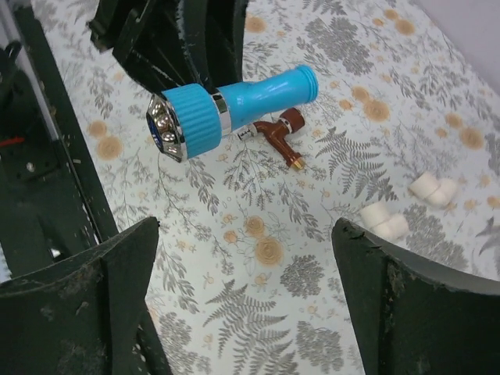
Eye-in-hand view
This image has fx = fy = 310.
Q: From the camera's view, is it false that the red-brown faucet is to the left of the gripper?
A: yes
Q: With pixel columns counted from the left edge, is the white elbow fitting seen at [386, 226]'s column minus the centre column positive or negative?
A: positive
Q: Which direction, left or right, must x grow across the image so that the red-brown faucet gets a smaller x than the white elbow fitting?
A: right
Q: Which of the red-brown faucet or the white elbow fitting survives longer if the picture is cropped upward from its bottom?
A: the red-brown faucet
